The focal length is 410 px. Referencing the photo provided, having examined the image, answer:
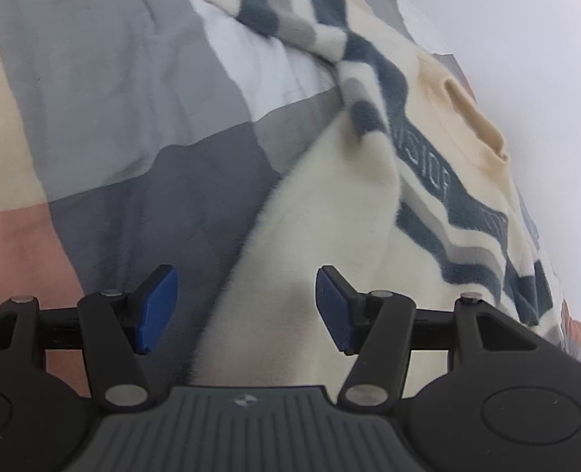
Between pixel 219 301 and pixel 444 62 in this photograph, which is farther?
pixel 444 62

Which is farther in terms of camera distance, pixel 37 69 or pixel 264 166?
pixel 264 166

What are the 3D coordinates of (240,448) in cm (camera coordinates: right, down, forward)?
(-0.6, 3.1, 5.3)

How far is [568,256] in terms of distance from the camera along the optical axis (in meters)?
1.205

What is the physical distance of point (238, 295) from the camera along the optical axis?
0.198 meters

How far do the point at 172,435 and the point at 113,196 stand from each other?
0.149 m

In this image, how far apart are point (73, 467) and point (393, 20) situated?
2.368ft

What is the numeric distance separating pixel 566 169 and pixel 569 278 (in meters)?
0.395

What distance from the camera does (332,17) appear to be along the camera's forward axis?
1.301 ft

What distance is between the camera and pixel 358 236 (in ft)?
0.814

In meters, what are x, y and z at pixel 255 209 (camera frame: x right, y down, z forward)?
(-0.021, -0.016, 0.241)

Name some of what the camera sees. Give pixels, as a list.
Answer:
- cream sweater (318,251)

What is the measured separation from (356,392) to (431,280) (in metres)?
0.287

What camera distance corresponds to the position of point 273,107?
0.940ft

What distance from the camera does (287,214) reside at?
0.756 ft

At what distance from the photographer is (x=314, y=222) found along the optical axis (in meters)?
0.236

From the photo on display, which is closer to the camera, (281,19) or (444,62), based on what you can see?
(281,19)

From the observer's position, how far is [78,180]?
16.8cm
